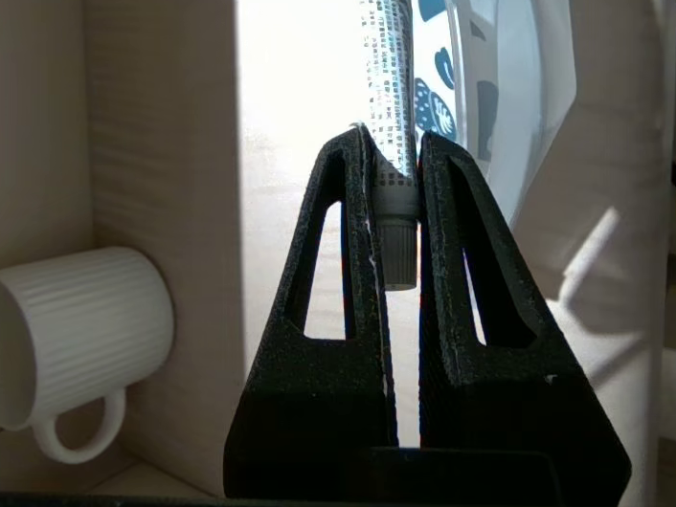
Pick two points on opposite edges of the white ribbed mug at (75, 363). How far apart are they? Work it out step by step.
Real size ~ 12.8 cm
Edges: (54, 257), (94, 457)
Size in the image = sqrt((94 - 54)**2 + (457 - 257)**2) = 204 px
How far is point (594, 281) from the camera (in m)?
0.26
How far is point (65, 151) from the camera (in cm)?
43.0
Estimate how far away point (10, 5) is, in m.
0.39
